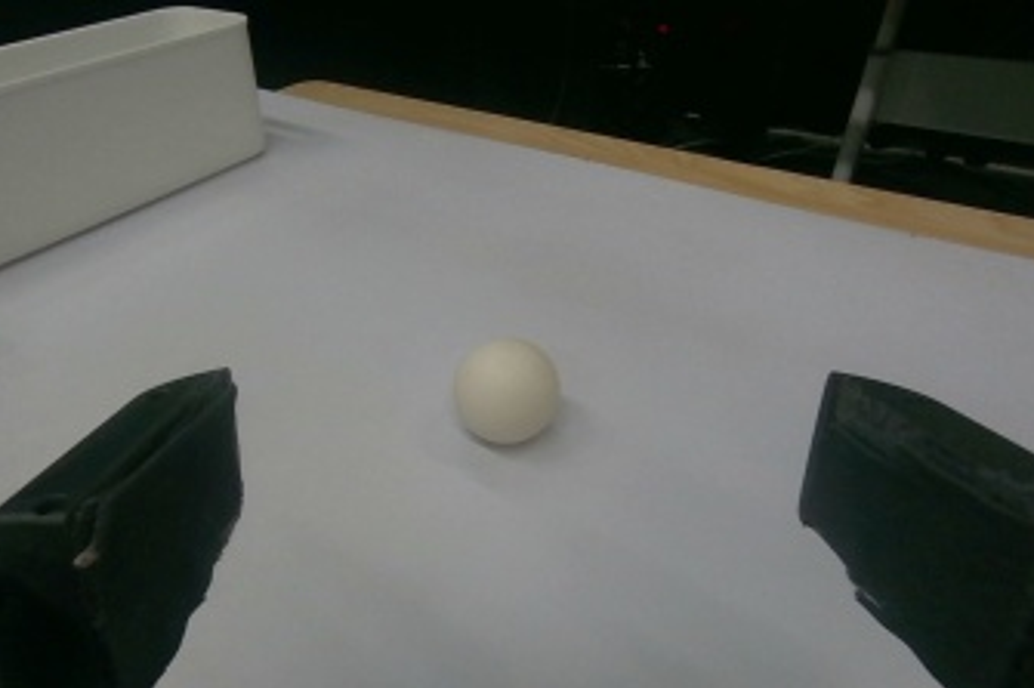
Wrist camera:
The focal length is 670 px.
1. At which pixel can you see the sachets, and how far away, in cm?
not visible
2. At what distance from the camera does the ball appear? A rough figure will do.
approximately 24 cm
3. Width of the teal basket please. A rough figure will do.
not in the image
